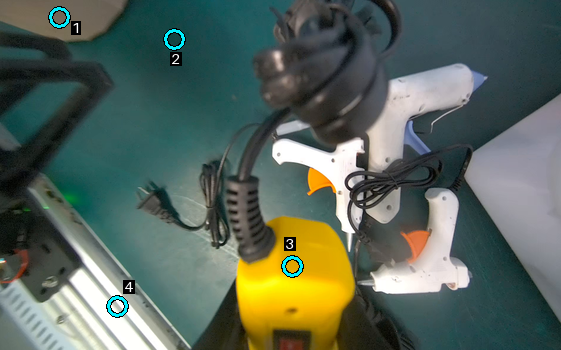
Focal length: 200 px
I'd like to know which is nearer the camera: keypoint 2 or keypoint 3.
keypoint 3
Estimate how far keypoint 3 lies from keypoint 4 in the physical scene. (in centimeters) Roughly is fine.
33
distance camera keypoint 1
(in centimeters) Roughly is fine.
22
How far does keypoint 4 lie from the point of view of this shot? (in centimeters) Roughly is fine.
27
